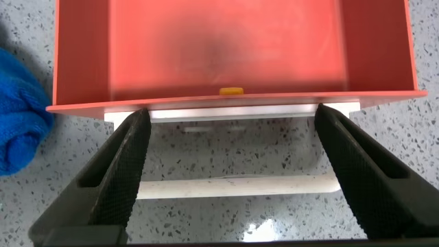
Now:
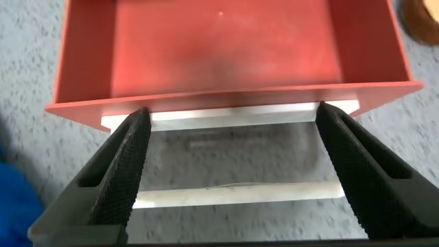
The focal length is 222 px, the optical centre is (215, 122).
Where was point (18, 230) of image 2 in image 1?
[27, 97]
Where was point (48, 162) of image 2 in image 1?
[48, 57]
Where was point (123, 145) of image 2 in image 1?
on the gripper
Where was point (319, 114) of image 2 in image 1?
on the gripper
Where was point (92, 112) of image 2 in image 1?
moved
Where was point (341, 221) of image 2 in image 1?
hidden
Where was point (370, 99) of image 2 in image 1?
moved
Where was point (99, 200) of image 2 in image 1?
on the gripper
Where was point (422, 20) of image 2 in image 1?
out of view
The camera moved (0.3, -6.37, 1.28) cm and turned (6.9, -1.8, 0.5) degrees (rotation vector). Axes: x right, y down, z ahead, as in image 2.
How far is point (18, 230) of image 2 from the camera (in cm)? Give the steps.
Same point in image 1: (27, 97)
Lens distortion: small
With the camera's turn undone = (27, 97) rotated by (-6.9, 1.8, -0.5) degrees = (40, 126)
Disparity in y = 126 - 230 = -104 px
Pixels from centre = 126 - 122 = 4 px
Depth = (focal length * move down - pixels from centre * move ahead) / disparity = (222 * (-6.37) - 4 * 1.28) / (-104) = (-1414.14 - 5.12) / (-104) = -1419.26 / (-104) = 13.6 cm
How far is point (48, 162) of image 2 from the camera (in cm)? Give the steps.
Same point in image 1: (48, 57)
Lens distortion: small
With the camera's turn undone = (48, 57) rotated by (-6.9, 1.8, -0.5) degrees = (62, 88)
Disparity in y = 88 - 162 = -74 px
Pixels from centre = 88 - 122 = -34 px
Depth = (focal length * move down - pixels from centre * move ahead) / disparity = (222 * (-6.37) - (-34) * 1.28) / (-74) = (-1414.14 - (-43.52)) / (-74) = -1370.62 / (-74) = 18.5 cm
